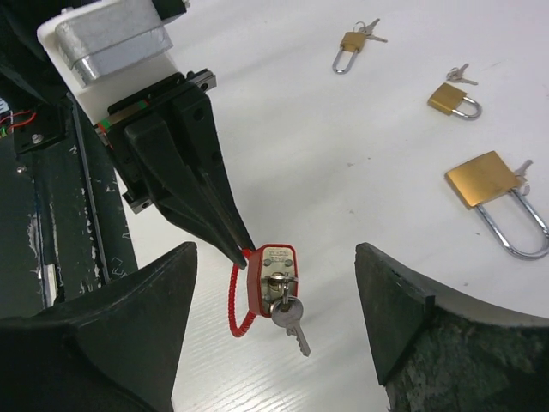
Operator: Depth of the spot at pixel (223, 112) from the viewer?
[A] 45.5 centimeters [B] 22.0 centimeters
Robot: [A]
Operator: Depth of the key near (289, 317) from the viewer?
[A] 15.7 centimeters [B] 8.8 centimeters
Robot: [A]
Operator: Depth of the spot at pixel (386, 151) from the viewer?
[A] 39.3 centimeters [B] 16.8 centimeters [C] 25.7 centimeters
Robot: [A]
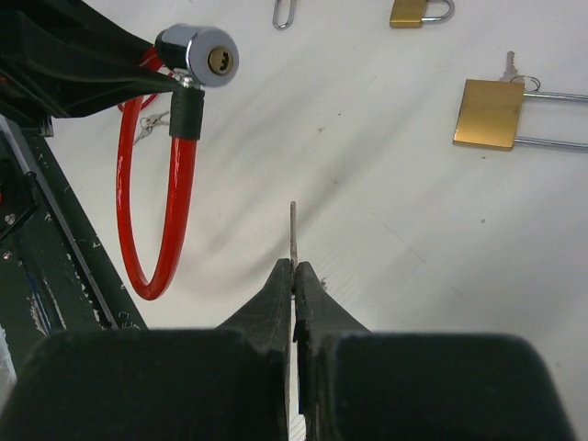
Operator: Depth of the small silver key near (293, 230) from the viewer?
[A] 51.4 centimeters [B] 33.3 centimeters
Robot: [B]
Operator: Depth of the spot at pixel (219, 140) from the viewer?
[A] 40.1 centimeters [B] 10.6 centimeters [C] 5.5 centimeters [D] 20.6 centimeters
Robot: [A]
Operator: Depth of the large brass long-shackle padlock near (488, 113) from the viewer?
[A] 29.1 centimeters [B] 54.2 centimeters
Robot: [A]
